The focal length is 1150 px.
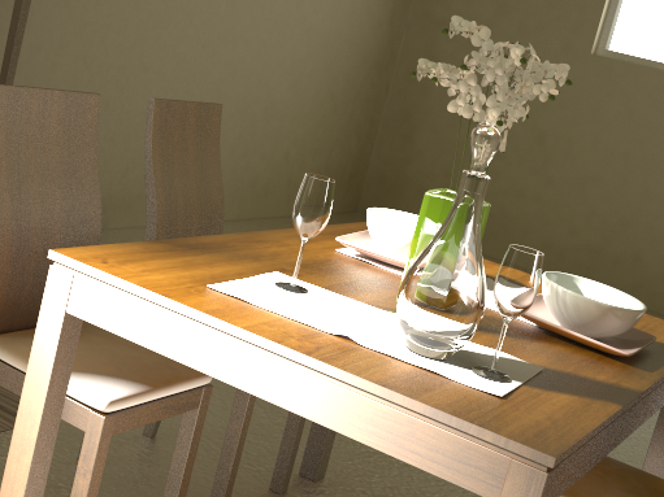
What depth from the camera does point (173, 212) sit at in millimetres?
3082

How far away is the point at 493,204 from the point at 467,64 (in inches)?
232

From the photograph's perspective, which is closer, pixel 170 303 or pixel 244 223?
pixel 170 303

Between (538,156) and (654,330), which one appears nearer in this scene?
(654,330)

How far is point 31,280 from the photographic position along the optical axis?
8.58 ft

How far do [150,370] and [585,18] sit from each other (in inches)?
230

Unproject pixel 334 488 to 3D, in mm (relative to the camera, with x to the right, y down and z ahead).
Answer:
(7, 709, 3446)

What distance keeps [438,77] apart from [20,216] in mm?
979

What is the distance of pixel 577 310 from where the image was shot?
2460 millimetres

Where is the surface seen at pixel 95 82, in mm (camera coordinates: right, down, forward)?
(-1137, -800, 5487)

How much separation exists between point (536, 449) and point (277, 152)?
5620 mm

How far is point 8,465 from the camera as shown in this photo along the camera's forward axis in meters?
2.22

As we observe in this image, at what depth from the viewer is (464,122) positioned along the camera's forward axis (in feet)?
26.7

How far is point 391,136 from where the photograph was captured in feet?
27.6

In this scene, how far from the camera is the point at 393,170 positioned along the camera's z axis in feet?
27.6

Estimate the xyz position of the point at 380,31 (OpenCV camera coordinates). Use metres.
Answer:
(0.33, -1.51, 7.96)

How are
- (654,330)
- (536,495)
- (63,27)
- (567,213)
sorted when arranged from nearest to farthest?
(536,495), (654,330), (63,27), (567,213)

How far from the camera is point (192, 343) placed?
2.01 m

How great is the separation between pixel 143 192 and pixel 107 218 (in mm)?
296

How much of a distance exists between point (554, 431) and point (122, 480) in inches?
63.4

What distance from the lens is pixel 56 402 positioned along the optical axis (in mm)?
2198

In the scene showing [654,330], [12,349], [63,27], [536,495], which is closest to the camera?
[536,495]

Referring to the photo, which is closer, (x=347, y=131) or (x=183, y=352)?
(x=183, y=352)
